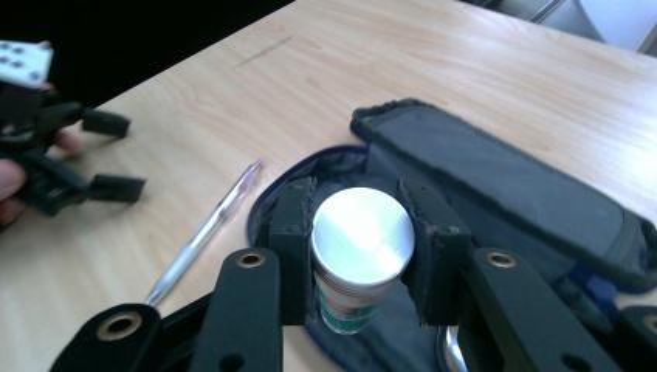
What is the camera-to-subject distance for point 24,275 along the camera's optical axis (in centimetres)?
26.6

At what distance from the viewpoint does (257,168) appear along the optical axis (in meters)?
0.296

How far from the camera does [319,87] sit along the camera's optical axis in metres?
0.370

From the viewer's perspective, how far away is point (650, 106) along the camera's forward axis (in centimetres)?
30.3

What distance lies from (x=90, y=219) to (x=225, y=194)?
0.397 ft

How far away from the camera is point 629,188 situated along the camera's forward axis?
0.837 ft

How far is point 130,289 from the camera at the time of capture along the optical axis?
24.8 centimetres

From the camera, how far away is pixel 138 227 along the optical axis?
28.2 cm

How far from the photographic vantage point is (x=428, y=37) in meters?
0.407

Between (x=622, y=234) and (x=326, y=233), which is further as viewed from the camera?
(x=622, y=234)

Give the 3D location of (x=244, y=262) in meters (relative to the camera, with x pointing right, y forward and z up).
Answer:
(-0.017, 0.069, -0.016)

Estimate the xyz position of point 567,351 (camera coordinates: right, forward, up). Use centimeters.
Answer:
(3.4, 4.7, -2.3)

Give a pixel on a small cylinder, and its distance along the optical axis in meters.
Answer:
(360,256), 0.082 meters

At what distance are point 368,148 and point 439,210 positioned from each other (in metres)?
0.180

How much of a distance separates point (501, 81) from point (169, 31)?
52.8cm

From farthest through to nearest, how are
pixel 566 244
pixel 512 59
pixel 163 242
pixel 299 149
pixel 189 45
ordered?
pixel 189 45 > pixel 512 59 > pixel 299 149 > pixel 163 242 > pixel 566 244

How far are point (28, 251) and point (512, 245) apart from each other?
371 millimetres

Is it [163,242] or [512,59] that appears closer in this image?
[163,242]
